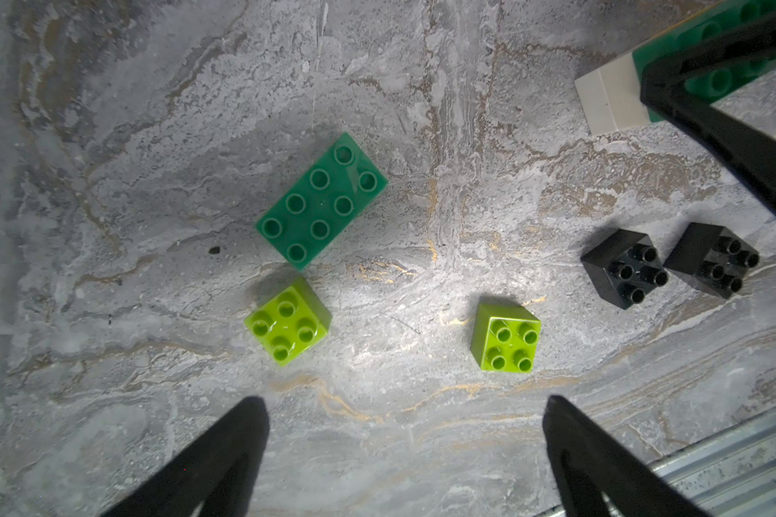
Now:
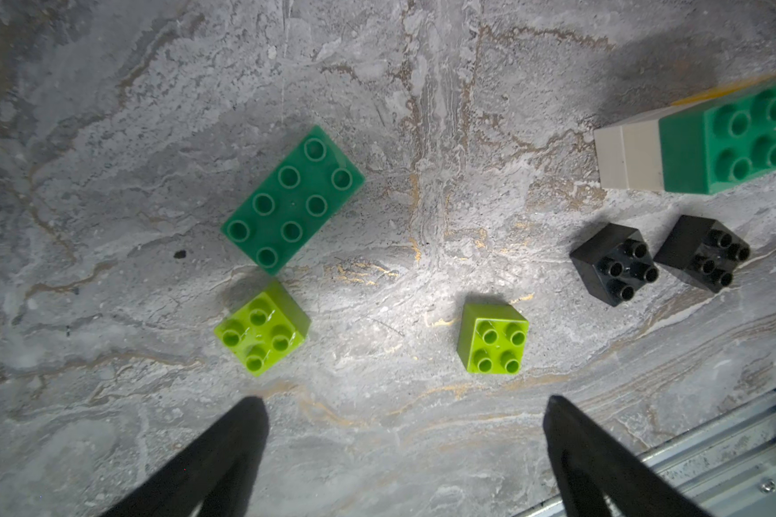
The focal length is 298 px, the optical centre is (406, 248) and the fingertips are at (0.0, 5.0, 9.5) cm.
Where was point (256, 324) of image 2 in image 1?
[283, 316]
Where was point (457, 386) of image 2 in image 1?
[470, 385]
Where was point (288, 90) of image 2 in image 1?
[318, 101]
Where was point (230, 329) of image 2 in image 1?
[260, 319]
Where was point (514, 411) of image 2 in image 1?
[526, 412]
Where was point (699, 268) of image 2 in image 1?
[708, 274]
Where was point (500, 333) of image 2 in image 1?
[513, 332]
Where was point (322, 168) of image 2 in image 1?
[350, 171]
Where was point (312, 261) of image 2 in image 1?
[335, 259]
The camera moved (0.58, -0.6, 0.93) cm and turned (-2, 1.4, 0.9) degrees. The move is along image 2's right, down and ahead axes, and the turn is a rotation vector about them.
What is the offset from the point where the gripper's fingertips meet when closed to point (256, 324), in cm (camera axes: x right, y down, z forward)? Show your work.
Same point in image 1: (283, 316)
Lens distortion: small
Without the rotation = (283, 316) rotated by (2, -1.4, -0.9) degrees = (276, 308)
Shift in x = 276 - 256 = 20 px
Pixels from centre = 276 - 406 = -130 px
Depth = (focal length · move right - pixels from centre · move ahead) / shift = (298 · 0.58 - (-130) · 0.93) / 20 = (172.84 - (-120.9)) / 20 = 293.74 / 20 = 14.7 cm
Right of the camera ≈ -7.4 cm
Down from the camera ≈ 3.5 cm
Offset = (right, down, depth) - fingertips = (-7.4, 3.5, 14.7) - (0.0, 5.0, 9.5) = (-7.4, -1.5, 5.2) cm
Between the fingers? no
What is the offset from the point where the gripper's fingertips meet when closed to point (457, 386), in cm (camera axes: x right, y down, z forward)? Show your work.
Same point in image 1: (470, 385)
Lens distortion: small
Without the rotation = (470, 385) rotated by (2, -1.4, -0.9) degrees = (464, 371)
Shift in y = 371 - 386 = -15 px
Pixels from centre = 371 - 248 = 123 px
Depth = (focal length · move down - pixels from centre · move ahead) / shift = (298 · (-0.6) - 123 · 0.93) / (-15) = (-178.8 - 114.39) / (-15) = -293.19 / (-15) = 19.5 cm
Right of the camera ≈ 3.4 cm
Down from the camera ≈ 8.5 cm
Offset = (right, down, depth) - fingertips = (3.4, 8.5, 19.5) - (0.0, 5.0, 9.5) = (3.4, 3.5, 10.0) cm
Between the fingers? no
